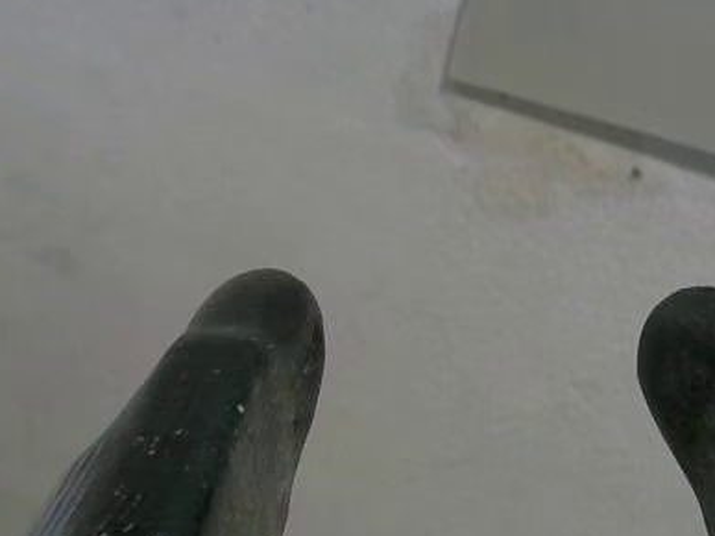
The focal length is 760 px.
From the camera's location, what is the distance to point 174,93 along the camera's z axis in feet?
1.271

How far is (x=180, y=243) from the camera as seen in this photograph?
0.424m

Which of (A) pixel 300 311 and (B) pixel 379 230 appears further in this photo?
(B) pixel 379 230

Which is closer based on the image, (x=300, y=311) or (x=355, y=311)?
(x=300, y=311)

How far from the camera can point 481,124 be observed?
1.104 feet

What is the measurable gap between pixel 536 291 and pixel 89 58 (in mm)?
256

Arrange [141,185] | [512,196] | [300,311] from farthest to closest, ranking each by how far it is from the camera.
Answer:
[141,185] > [512,196] > [300,311]

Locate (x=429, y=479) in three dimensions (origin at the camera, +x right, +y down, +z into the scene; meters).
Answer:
(0.041, 0.121, 0.430)

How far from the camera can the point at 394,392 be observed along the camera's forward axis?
1.357ft

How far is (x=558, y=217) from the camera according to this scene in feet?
1.118

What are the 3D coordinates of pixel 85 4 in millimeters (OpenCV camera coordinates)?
(-135, -132, 385)

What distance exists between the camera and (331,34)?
346 mm

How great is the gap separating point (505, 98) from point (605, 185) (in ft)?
0.194

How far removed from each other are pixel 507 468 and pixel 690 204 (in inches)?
7.01

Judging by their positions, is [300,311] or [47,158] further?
[47,158]

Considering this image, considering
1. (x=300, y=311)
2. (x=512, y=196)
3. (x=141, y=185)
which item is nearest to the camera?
(x=300, y=311)

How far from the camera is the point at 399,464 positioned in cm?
43.2

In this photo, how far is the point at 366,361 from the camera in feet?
1.349

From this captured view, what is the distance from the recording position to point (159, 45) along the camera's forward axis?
379mm

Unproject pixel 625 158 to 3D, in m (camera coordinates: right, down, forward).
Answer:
(0.117, -0.048, 0.319)

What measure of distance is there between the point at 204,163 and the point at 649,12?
0.229 metres

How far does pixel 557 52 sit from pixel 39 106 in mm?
277

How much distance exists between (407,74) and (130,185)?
0.171 meters
